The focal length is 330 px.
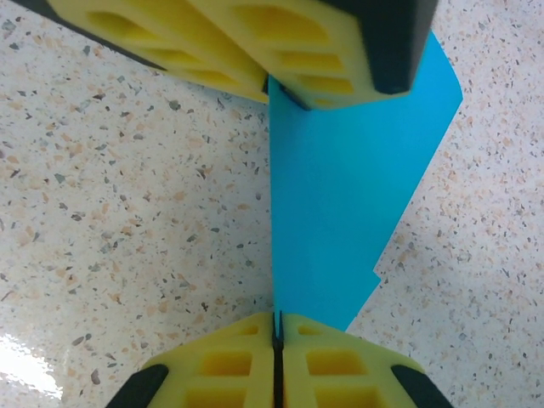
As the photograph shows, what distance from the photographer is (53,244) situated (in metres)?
0.10

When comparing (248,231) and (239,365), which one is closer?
(239,365)

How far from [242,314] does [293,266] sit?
24mm

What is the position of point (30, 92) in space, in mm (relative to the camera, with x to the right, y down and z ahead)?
(-73, -34, 98)

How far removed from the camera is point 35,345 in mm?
92

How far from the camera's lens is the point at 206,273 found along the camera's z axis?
10.9cm

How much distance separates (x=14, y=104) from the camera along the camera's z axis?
9.7 centimetres

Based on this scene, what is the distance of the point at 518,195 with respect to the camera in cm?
16.0

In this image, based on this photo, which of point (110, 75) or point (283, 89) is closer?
point (283, 89)

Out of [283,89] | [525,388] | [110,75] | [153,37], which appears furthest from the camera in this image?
[525,388]

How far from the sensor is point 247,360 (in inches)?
2.69

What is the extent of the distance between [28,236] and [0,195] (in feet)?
0.04

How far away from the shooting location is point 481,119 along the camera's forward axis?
0.16 m

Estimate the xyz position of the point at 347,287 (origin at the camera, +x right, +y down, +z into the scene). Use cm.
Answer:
(2.7, 3.0, 12.3)

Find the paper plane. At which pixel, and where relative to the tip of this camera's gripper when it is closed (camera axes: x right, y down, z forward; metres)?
(349,195), offset (0.027, -0.039, 0.032)

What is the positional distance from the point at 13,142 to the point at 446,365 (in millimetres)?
174

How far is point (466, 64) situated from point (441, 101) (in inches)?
1.11

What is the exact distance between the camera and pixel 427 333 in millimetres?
135
